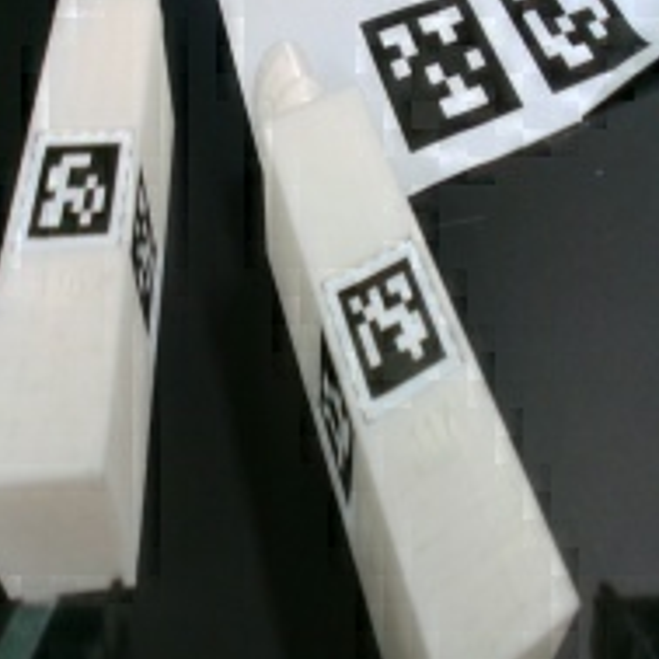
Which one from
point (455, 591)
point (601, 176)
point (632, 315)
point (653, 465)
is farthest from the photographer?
point (601, 176)

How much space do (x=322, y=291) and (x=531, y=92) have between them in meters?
0.124

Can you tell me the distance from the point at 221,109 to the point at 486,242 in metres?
0.100

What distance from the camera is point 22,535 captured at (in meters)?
0.122

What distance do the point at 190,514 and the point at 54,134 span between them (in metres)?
0.070

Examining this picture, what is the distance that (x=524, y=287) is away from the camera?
178 mm

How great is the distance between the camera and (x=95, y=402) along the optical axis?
120 millimetres

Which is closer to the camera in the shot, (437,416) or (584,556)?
(437,416)

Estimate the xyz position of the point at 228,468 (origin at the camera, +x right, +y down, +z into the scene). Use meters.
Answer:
(-0.028, 0.021, 0.150)

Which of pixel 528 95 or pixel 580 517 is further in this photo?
pixel 528 95

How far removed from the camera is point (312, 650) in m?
0.132

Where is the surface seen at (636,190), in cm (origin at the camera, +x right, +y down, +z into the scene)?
(11.0, -2.8, 19.8)

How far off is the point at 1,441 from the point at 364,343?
0.258ft

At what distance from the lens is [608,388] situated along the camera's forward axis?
0.538ft

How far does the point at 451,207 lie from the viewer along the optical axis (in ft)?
0.628

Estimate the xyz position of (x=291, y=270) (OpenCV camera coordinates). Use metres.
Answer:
(-0.011, -0.009, 0.154)

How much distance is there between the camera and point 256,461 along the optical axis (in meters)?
0.151

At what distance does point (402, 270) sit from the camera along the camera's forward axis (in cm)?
13.9

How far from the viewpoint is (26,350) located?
0.410 feet

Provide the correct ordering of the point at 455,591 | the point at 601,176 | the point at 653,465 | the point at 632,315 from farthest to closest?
the point at 601,176 > the point at 632,315 > the point at 653,465 > the point at 455,591

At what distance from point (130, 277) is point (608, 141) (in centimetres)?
17.2

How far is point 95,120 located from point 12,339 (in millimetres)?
46

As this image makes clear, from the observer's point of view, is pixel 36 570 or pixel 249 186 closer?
pixel 36 570
